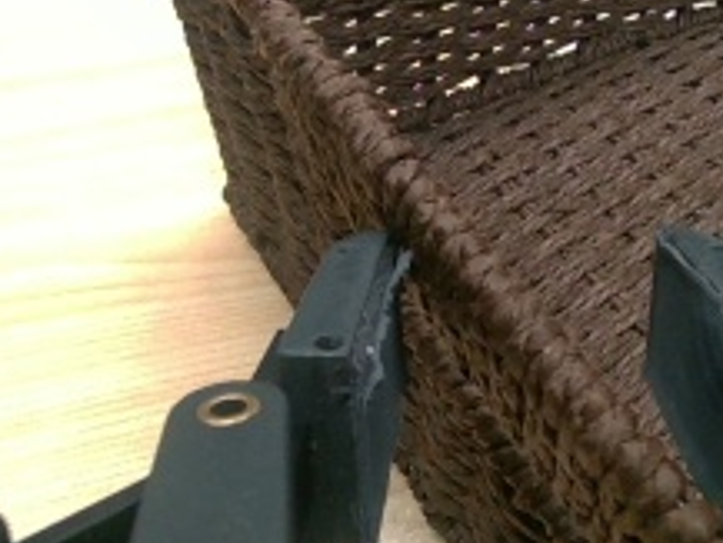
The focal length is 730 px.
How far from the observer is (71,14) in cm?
33.9

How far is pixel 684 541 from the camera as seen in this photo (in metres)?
0.065

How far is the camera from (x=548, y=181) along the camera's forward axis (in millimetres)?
237

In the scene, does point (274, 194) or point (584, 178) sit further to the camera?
point (584, 178)

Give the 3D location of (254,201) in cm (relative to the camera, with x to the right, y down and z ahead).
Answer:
(-3.1, -2.1, 22.5)

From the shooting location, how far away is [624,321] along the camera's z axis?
0.206 m

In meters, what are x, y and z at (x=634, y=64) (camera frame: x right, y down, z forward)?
(0.107, -0.081, 0.270)

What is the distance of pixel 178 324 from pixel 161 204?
0.172 feet

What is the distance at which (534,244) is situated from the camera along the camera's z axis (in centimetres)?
22.3

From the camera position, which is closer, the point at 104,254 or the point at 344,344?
the point at 344,344

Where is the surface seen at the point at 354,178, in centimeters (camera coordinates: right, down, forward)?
(-0.1, -1.5, 11.5)

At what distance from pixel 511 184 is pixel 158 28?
7.26 inches

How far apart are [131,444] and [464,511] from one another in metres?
0.103

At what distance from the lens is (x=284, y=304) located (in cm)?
23.8

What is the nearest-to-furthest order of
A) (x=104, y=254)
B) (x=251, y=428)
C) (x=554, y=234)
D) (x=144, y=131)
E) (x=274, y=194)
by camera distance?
(x=251, y=428) < (x=274, y=194) < (x=554, y=234) < (x=104, y=254) < (x=144, y=131)

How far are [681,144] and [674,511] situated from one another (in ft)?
0.688

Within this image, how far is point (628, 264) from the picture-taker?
217 millimetres

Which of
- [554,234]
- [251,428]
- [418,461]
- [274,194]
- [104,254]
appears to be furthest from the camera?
[104,254]

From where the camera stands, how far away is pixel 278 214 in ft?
0.674

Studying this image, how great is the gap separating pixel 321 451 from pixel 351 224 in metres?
0.067

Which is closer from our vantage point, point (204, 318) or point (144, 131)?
point (204, 318)

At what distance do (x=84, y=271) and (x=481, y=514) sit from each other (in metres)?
0.166

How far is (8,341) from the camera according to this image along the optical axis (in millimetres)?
238
